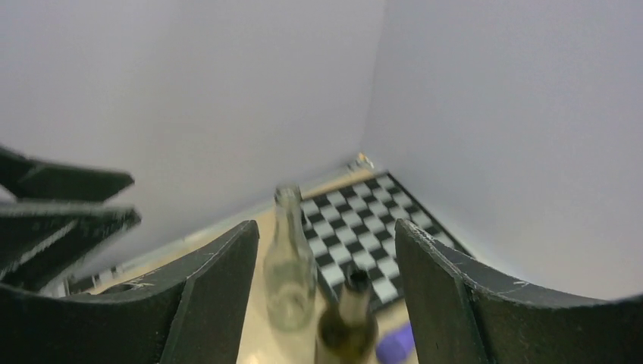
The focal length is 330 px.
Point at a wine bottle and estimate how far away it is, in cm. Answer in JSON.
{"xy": [346, 326], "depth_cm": 35.8}
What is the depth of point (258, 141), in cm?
72.1
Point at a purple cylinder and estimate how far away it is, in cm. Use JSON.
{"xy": [396, 346], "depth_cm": 50.8}
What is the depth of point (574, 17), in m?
0.452
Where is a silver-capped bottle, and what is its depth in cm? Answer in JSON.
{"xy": [289, 262], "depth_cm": 44.9}
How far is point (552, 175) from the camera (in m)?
0.552
